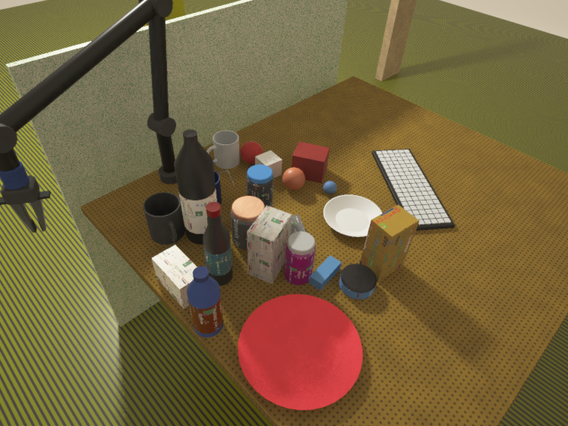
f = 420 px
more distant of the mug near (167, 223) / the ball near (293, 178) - The ball
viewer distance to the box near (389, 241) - 93.2cm
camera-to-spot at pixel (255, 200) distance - 104.7cm
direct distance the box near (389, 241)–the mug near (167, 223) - 53.1cm
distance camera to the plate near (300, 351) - 88.6cm
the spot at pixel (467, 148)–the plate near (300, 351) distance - 97.0cm
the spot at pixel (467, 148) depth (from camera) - 145.6cm
